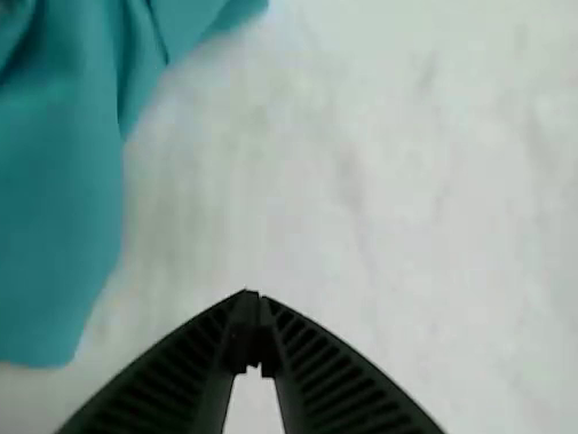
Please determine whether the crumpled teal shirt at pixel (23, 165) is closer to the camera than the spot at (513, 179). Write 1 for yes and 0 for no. 1
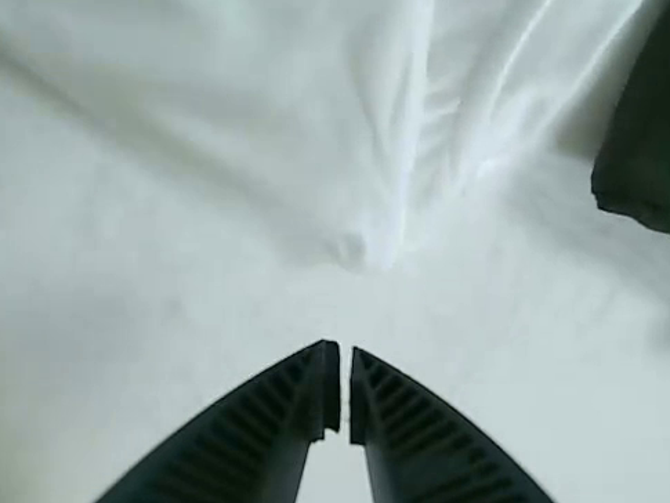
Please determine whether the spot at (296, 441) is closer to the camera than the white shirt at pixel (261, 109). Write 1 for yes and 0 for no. 1
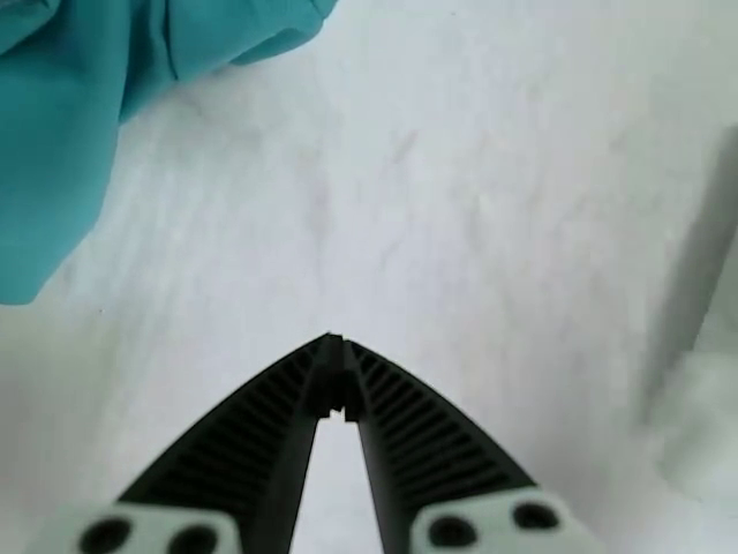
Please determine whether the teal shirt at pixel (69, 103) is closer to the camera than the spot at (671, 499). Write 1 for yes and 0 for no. 1
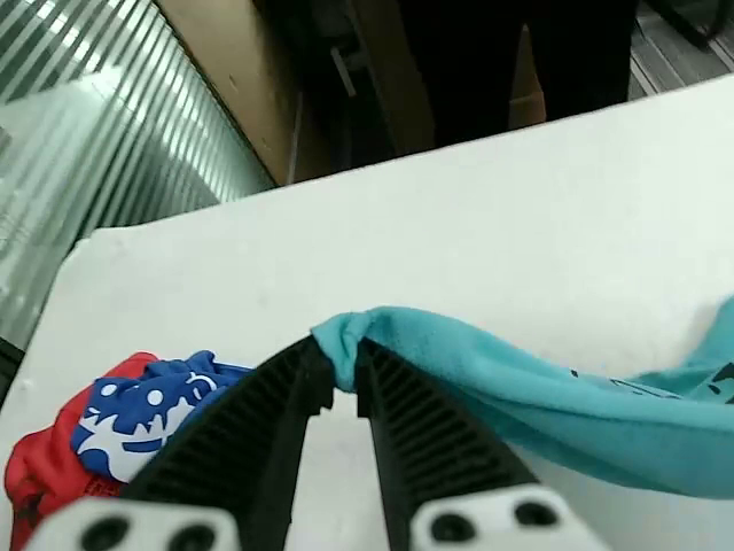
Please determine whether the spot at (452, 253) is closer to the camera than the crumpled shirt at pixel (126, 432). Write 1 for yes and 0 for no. 0
